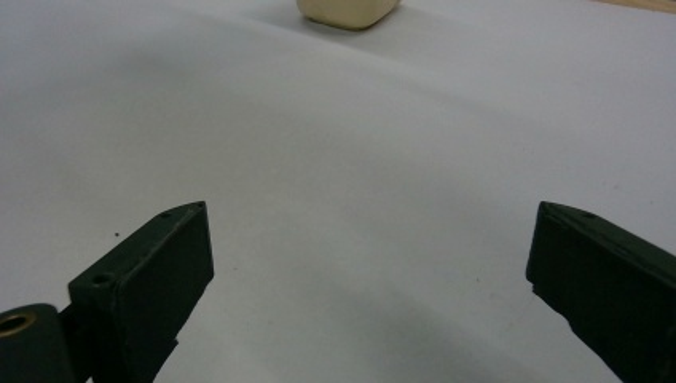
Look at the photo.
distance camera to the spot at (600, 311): 0.071 m.
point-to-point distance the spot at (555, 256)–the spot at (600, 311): 0.014 m.
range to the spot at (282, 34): 0.303 m.
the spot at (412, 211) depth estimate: 0.168 m.
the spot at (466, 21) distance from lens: 0.301 m.
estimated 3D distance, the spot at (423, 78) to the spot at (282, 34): 0.136 m.
